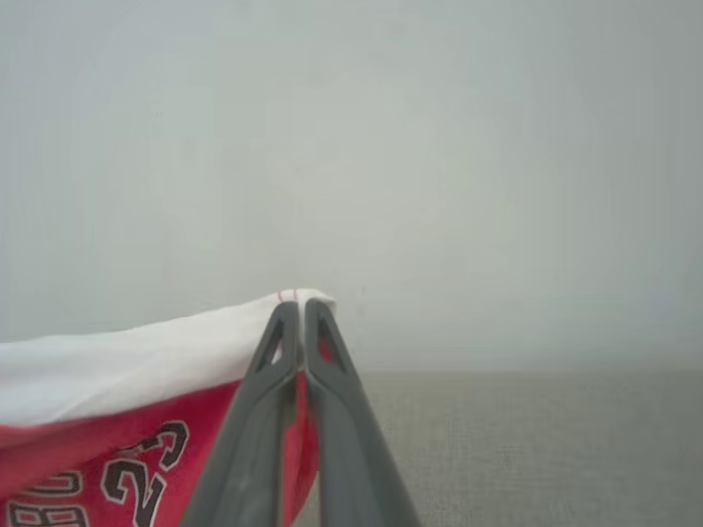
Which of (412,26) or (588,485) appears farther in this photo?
(412,26)

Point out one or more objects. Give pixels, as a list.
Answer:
- garment (44, 432)

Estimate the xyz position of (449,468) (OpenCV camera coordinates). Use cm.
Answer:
(5.7, 12.1, 23.3)

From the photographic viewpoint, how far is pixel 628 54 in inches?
13.65

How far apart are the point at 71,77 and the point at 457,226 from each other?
495mm

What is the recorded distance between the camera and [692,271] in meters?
0.415

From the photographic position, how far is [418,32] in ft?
1.214

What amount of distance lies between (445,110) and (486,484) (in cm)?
32.2

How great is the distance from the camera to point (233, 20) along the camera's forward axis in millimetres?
395

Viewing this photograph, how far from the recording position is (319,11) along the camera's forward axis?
1.239 feet

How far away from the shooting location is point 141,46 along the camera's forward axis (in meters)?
0.423

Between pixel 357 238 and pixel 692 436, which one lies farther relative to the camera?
pixel 357 238

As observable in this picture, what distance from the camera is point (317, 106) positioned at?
415mm

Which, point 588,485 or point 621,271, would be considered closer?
point 588,485

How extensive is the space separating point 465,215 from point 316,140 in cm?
17.9

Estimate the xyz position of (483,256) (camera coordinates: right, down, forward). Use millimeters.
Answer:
(145, -6, 449)

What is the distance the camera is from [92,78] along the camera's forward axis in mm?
447

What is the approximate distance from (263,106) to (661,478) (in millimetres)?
443
